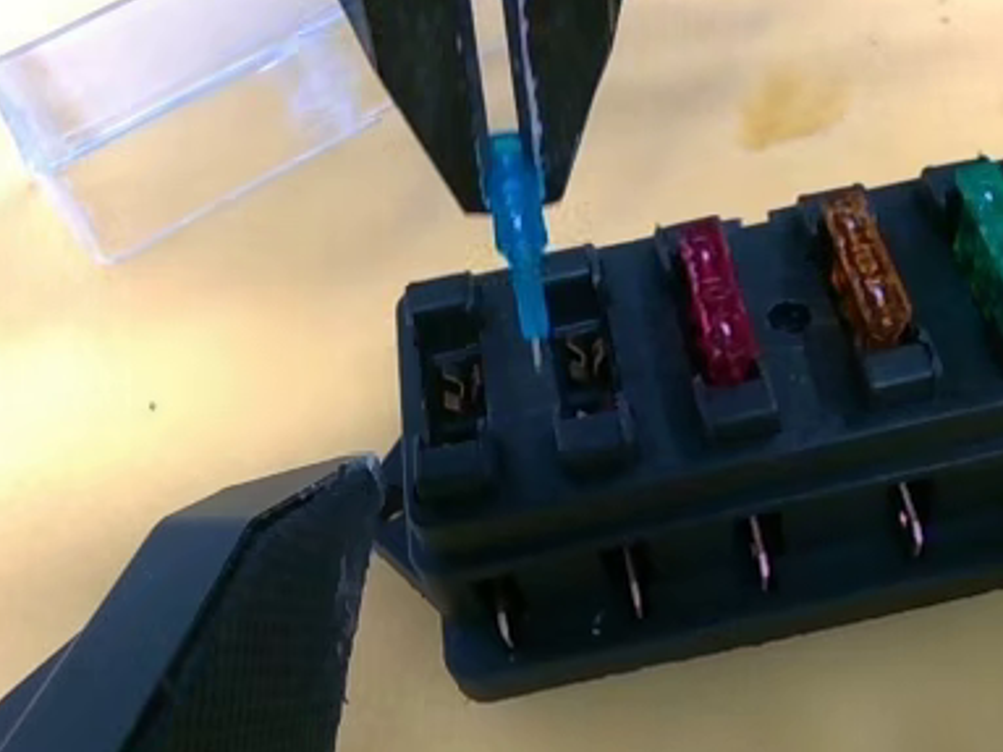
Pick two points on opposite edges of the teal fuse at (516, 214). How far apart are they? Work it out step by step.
Physical size ≈ 2.7 cm
Opposite edges: (508, 131), (529, 347)
Size in pixels = √((529 - 508)² + (347 - 131)²) = 217 px
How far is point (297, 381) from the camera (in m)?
0.16
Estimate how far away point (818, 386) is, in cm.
12.1
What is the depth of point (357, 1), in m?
0.09
